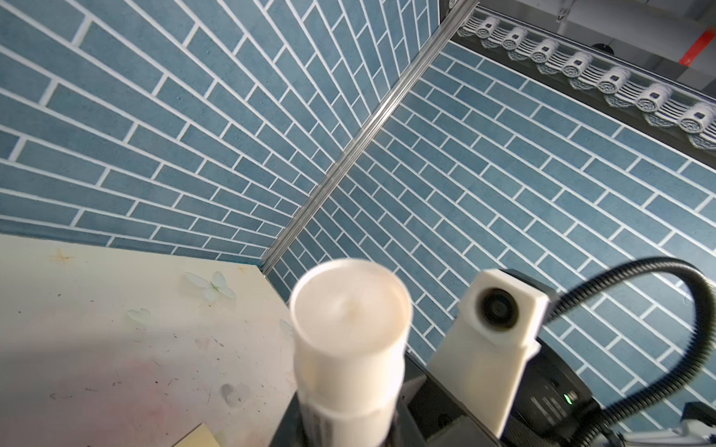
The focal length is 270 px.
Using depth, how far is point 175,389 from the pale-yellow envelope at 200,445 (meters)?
0.079 m.
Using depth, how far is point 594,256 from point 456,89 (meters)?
0.495 m.
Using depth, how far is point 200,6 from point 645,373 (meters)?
0.959 m.
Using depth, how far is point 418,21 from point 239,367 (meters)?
0.841 m.
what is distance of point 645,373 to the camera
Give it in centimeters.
53.6 cm.
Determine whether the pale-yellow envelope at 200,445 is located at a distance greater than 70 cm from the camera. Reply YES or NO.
NO.
